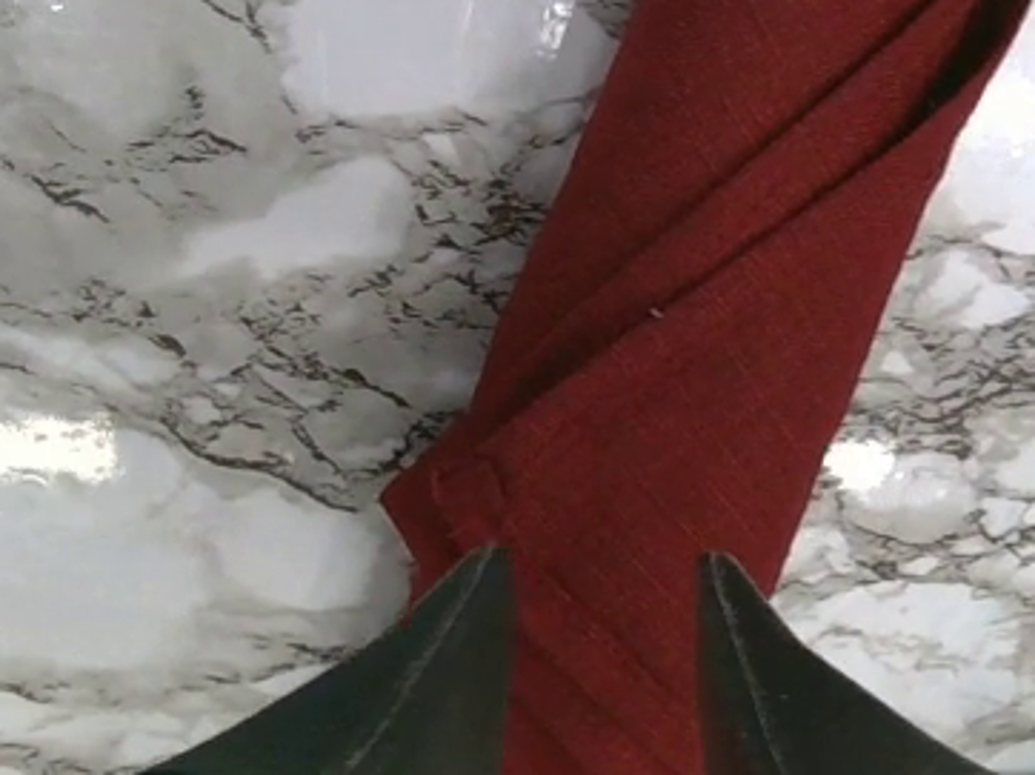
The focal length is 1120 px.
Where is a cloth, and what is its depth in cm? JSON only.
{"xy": [827, 12], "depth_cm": 18.1}
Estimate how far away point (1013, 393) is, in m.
0.260
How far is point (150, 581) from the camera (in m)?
0.206
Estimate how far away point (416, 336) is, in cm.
20.7
